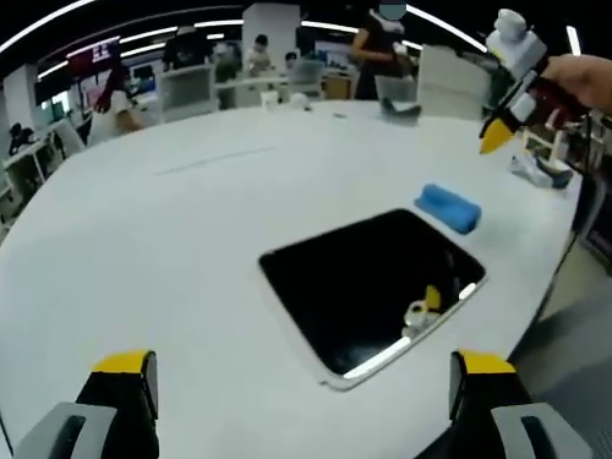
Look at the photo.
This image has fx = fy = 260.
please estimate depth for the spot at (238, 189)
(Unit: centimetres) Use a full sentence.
Relative to the camera, the spot at (238, 189) sits at a depth of 41.9 centimetres.
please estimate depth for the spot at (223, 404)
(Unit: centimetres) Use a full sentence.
Relative to the camera, the spot at (223, 404) sits at a depth of 15.3 centimetres.
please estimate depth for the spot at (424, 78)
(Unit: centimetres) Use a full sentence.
Relative to the camera, the spot at (424, 78) sits at a depth of 99.7 centimetres.
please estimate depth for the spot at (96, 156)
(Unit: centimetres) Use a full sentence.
Relative to the camera, the spot at (96, 156) sits at a depth of 67.3 centimetres.
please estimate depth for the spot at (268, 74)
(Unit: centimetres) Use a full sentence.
Relative to the camera, the spot at (268, 74) sits at a depth of 384.1 centimetres.
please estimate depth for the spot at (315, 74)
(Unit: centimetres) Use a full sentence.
Relative to the camera, the spot at (315, 74) sits at a depth of 318.4 centimetres.
